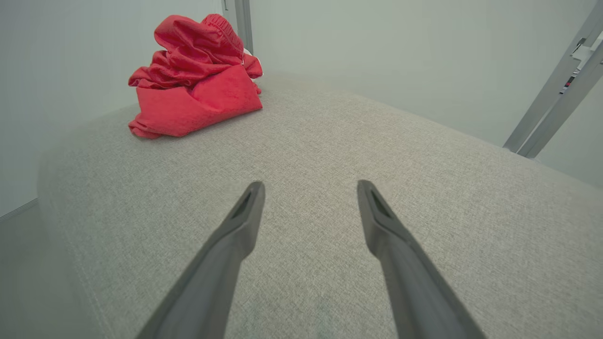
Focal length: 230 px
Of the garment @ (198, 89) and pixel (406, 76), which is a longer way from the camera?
pixel (406, 76)
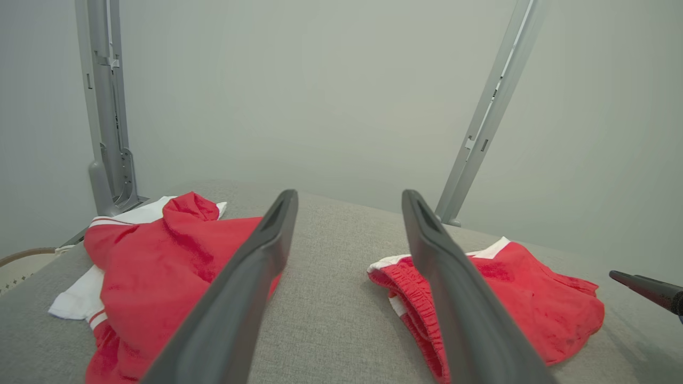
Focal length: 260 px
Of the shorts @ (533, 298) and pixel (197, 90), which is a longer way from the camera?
pixel (197, 90)
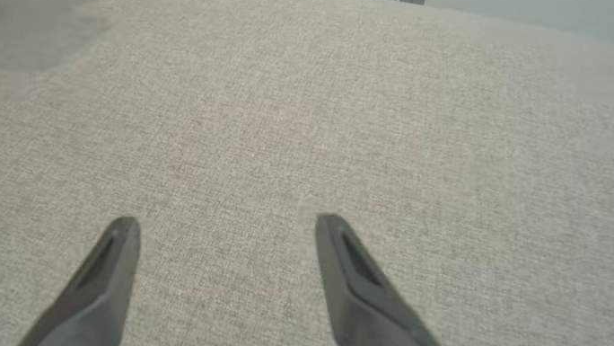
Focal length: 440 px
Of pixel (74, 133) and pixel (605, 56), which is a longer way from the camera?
pixel (605, 56)
